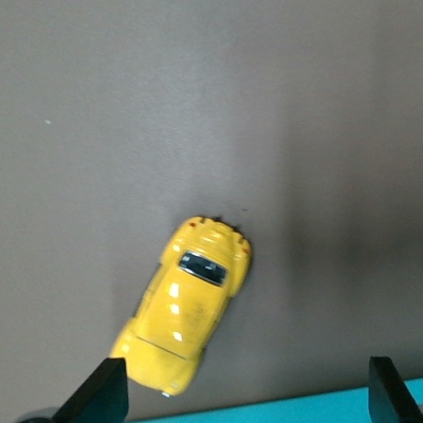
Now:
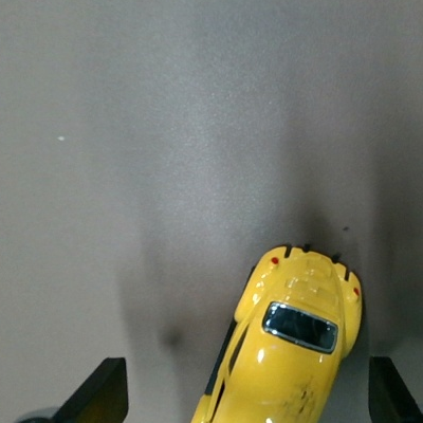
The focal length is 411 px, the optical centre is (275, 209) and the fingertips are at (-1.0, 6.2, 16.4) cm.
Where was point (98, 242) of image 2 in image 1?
[67, 200]
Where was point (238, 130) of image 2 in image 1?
[178, 134]
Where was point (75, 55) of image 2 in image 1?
[66, 63]
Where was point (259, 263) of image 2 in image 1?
[180, 226]
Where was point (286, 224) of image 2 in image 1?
[204, 202]
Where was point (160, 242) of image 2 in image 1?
[113, 205]
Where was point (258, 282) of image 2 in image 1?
[178, 238]
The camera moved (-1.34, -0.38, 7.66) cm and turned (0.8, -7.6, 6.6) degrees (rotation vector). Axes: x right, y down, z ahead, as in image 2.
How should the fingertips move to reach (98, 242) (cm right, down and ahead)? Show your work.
In image 1: (67, 200)
Lens distortion: small
Without the rotation = (67, 200) rotated by (-0.8, 7.6, -6.6) degrees = (132, 226)
Shift in x = 132 - 98 = 34 px
Pixels from centre = 132 - 275 = -143 px
Depth = (focal length · move right - pixels from centre · move ahead) / shift = (411 · (-1.34) - (-143) · 7.66) / 34 = (-550.74 - (-1095.38)) / 34 = 544.64 / 34 = 16.0 cm
Right of the camera = (x - centre x) · depth / focal length = (98 - 275) · 16.0 / 411 = -6.9 cm
Down from the camera = (y - centre y) · depth / focal length = (242 - 209) · 16.0 / 411 = 1.3 cm
Offset = (right, down, depth) - fingertips = (-6.9, 1.3, 16.0) - (-1.0, 6.2, 16.4) = (-5.9, -4.9, -0.4) cm
Between the fingers? no
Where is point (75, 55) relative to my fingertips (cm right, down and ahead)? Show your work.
In image 1: (66, 63)
Lens distortion: small
Without the rotation = (66, 63) rotated by (-0.8, 7.6, -6.6) degrees = (117, 98)
Shift in y = 98 - 55 = 43 px
Pixels from centre = 98 - 209 = -111 px
Depth = (focal length · move down - pixels from centre · move ahead) / shift = (411 · (-0.38) - (-111) · 7.66) / 43 = (-156.18 - (-850.26)) / 43 = 694.08 / 43 = 16.1 cm
Right of the camera = (x - centre x) · depth / focal length = (75 - 275) · 16.1 / 411 = -7.8 cm
Down from the camera = (y - centre y) · depth / focal length = (55 - 209) · 16.1 / 411 = -6.0 cm
Offset = (right, down, depth) - fingertips = (-7.8, -6.0, 16.1) - (-1.0, 6.2, 16.4) = (-6.8, -12.2, -0.3) cm
Between the fingers? no
